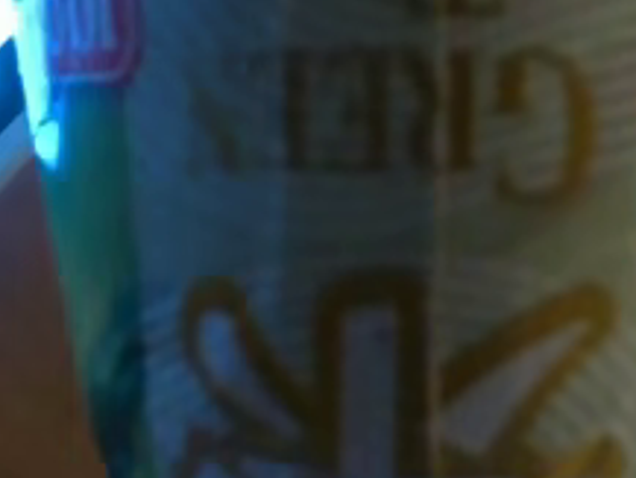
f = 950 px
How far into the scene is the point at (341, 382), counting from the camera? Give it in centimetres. 5.9 cm
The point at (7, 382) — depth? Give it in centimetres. 21.4 cm
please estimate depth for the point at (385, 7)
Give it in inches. 2.1 in
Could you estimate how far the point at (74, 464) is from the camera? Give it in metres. 0.233 m
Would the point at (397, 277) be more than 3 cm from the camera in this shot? Yes
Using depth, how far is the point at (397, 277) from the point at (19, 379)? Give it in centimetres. 17.7 cm
